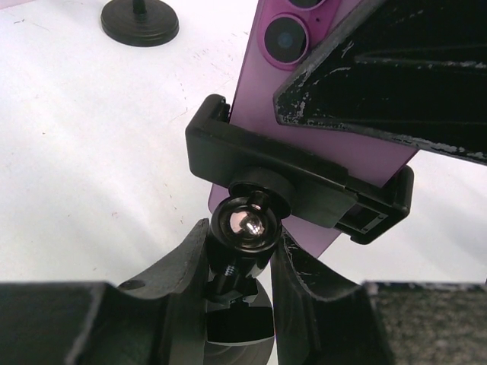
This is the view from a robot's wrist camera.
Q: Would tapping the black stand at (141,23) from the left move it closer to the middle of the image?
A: Yes.
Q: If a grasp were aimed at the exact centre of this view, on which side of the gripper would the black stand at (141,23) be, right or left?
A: Left.
